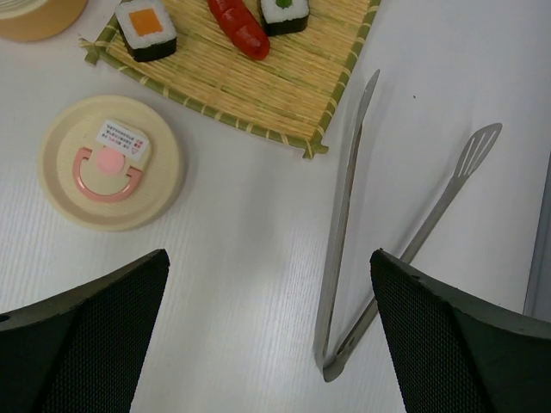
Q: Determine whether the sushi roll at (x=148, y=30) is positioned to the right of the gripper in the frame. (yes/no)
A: no
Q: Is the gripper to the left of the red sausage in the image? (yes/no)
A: no
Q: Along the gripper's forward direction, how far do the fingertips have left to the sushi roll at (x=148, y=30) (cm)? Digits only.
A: 20.6
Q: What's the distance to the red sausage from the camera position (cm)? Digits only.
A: 28.3
